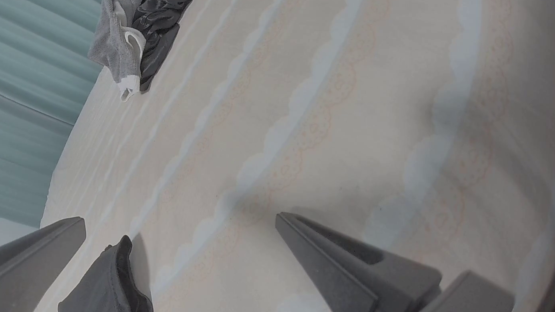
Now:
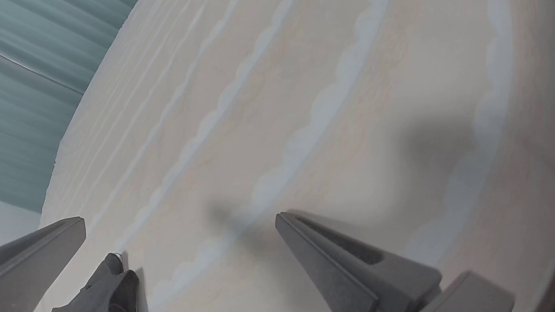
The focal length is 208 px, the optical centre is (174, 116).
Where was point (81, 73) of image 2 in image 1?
[68, 104]
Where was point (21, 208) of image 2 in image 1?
[21, 223]
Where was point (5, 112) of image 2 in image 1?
[1, 140]
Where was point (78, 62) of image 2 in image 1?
[64, 95]
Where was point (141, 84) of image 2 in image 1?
[83, 198]
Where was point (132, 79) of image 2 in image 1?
[83, 180]
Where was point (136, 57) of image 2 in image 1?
[89, 152]
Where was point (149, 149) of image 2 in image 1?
[78, 266]
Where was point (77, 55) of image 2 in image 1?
[64, 88]
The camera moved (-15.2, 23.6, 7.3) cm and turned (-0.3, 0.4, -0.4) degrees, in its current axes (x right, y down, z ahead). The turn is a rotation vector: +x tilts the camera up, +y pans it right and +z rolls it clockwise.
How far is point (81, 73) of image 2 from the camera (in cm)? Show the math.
Match in image 1: (68, 104)
Lens distortion: too large to triangulate
Depth ≈ 154.9 cm
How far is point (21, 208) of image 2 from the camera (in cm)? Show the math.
Match in image 1: (21, 223)
Lens distortion: too large to triangulate
Depth ≈ 193.4 cm
